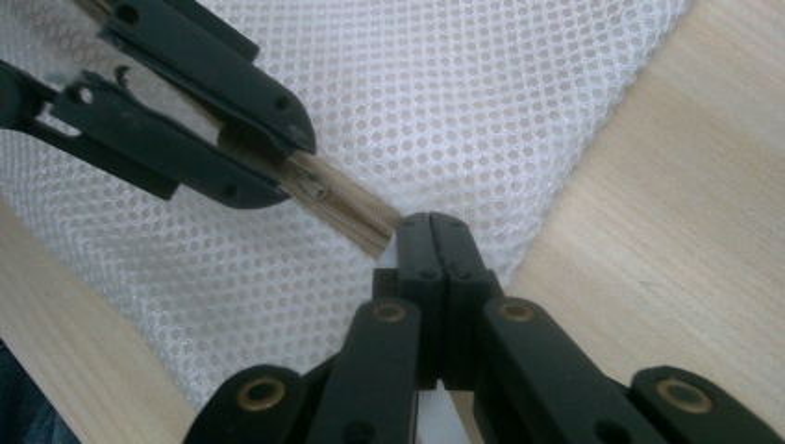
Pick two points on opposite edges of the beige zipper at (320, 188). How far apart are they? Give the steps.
Real size ≈ 4.5 cm
Opposite edges: (235, 128), (389, 237)
Size in pixels = √((389 - 235)² + (237 - 128)²) = 189 px
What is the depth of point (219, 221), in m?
0.119
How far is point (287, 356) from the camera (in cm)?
10.2
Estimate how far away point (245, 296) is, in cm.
11.6
